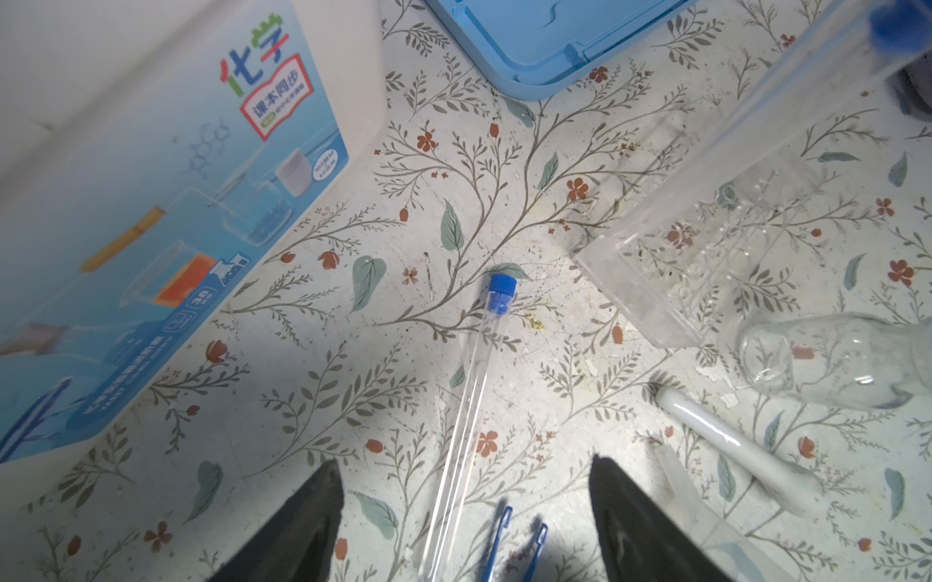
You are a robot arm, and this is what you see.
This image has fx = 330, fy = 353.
**Question:** Give the end-effector-frame move to the white pestle located at x=797, y=490, all three parts.
**Answer:** Right 0.180 m; down 0.081 m; forward 0.049 m.

